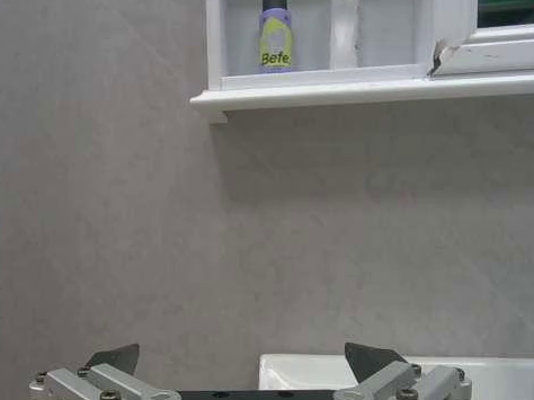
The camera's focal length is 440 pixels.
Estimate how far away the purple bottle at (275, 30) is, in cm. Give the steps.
Real span: about 4.1 cm
Edge pixels: (260, 30), (291, 30)
Apparent span = 291 - 260 = 31 px
Depth = focal length * real span / apparent span = 440 * 4.1 / 31 = 58.2 cm
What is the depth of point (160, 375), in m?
0.741
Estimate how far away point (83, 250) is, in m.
0.737
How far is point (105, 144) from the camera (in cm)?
71.2
